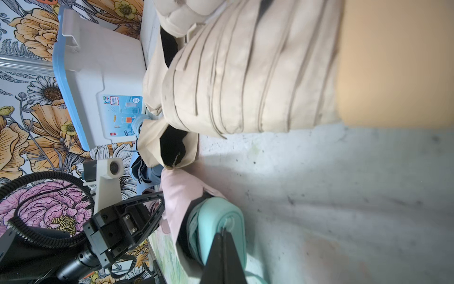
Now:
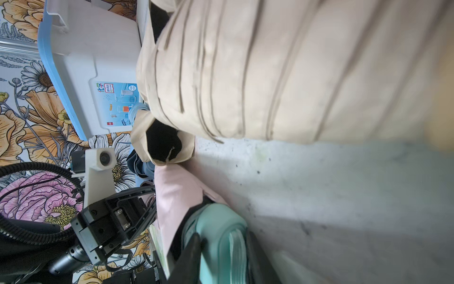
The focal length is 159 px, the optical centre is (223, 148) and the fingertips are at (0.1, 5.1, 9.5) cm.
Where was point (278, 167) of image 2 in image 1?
[269, 156]
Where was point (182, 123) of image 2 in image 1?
[195, 125]
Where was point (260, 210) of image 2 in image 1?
[256, 193]
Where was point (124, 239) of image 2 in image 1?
[130, 243]
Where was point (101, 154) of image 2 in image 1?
[111, 163]
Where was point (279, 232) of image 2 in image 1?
[272, 207]
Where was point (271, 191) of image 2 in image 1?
[264, 176]
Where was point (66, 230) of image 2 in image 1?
[77, 235]
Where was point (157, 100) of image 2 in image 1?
[174, 108]
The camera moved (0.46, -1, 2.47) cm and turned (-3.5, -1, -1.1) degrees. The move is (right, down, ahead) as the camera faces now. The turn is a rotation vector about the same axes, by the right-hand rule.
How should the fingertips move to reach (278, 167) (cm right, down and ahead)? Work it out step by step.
Same point in image 1: (269, 156)
Lens distortion: small
Corrected for the turn = (269, 156) rotated by (3.5, 1, 1.1) degrees = (272, 147)
Disparity in y = 147 − 167 = -20 px
Pixels from centre = 147 − 148 = -1 px
Depth = (focal length × move down − pixels from centre × move ahead) ÷ disparity = (159 × (-1) − (-1) × 2.47) ÷ (-20) = (-159 − (-2.47)) ÷ (-20) = -156.53 ÷ (-20) = 7.8 cm
Right of the camera = (x − centre x) × depth ÷ focal length = (278 − 223) × 7.8 ÷ 159 = 2.7 cm
Down from the camera = (y − centre y) × depth ÷ focal length = (167 − 148) × 7.8 ÷ 159 = 0.9 cm
From the fingertips = (right, down, depth) − fingertips = (2.7, 0.9, 7.8) − (0.1, 5.1, 9.5) = (2.6, -4.2, -1.7) cm
Between the fingers? no
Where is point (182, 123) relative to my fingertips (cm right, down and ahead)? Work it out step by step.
Same point in image 1: (195, 125)
Lens distortion: small
Corrected for the turn = (195, 125) rotated by (3.5, 1, 1.1) degrees = (198, 115)
Disparity in x = 198 − 182 = 16 px
Pixels from centre = 198 − 223 = -25 px
Depth = (focal length × move right − pixels from centre × move ahead) ÷ disparity = (159 × 0.46 − (-25) × 2.47) ÷ 16 = (73.14 − (-61.75)) ÷ 16 = 134.89 ÷ 16 = 8.4 cm
Right of the camera = (x − centre x) × depth ÷ focal length = (182 − 223) × 8.4 ÷ 159 = -2.2 cm
Down from the camera = (y − centre y) × depth ÷ focal length = (123 − 148) × 8.4 ÷ 159 = -1.3 cm
From the fingertips = (right, down, depth) − fingertips = (-2.2, -1.3, 8.4) − (0.1, 5.1, 9.5) = (-2.3, -6.4, -1.1) cm
Between the fingers? no
